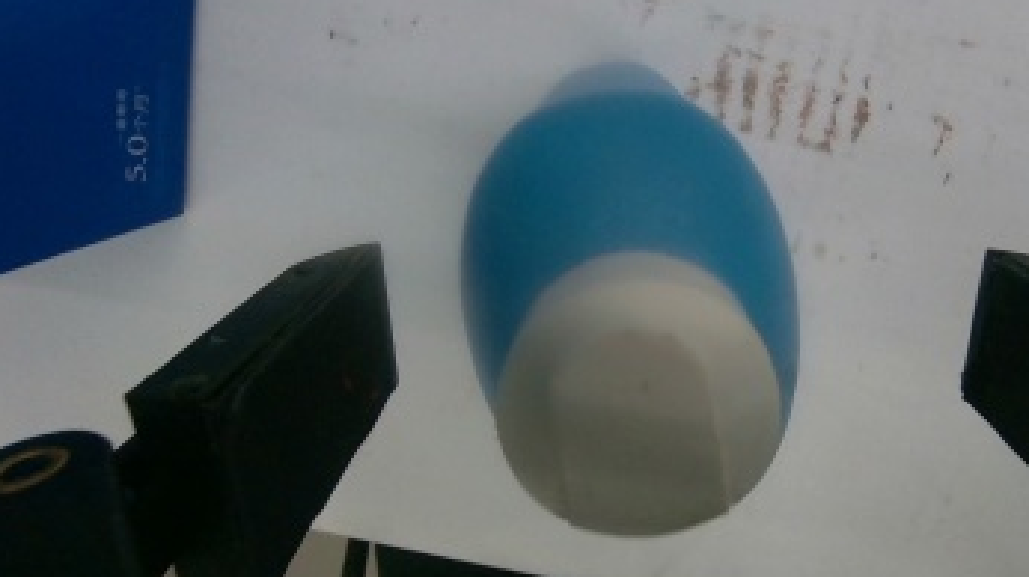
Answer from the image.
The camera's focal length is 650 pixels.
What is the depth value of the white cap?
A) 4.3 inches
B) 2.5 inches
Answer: B
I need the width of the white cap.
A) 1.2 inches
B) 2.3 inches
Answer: A
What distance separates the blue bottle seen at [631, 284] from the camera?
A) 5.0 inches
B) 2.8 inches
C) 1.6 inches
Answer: B
